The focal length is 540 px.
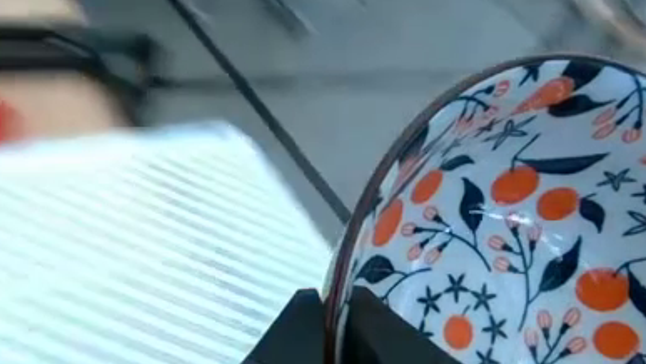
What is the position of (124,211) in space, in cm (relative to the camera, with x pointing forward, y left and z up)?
(30.8, 11.7, -1.7)

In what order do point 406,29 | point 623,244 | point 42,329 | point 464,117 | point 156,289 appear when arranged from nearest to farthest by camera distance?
1. point 464,117
2. point 623,244
3. point 42,329
4. point 156,289
5. point 406,29

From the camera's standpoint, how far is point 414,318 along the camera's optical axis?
15.0 cm

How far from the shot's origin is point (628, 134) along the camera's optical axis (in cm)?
16.4

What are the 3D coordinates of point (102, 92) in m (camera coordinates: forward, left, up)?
(0.591, 0.247, 0.100)

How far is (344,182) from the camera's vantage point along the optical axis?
2.135 meters

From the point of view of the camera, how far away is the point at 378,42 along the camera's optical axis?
10.809ft

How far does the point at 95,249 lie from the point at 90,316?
0.139 feet

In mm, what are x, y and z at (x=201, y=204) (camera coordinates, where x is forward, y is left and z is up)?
(339, 78, -14)

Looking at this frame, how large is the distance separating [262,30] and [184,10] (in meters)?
0.414

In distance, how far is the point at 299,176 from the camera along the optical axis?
6.744 feet

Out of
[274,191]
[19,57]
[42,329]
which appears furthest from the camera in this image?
[19,57]

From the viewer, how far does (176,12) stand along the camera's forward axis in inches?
102.65

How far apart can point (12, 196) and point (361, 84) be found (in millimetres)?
2616

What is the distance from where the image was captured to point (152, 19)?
2.483 meters

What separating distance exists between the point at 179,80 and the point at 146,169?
6.522 ft

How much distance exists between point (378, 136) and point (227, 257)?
2223 millimetres

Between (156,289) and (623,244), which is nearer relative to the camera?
(623,244)

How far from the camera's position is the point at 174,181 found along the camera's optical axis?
13.50 inches

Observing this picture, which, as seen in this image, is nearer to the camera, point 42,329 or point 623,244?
point 623,244

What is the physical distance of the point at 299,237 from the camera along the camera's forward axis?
352 millimetres

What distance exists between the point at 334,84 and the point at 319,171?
28.69 inches

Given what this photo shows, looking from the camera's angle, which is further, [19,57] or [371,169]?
[371,169]
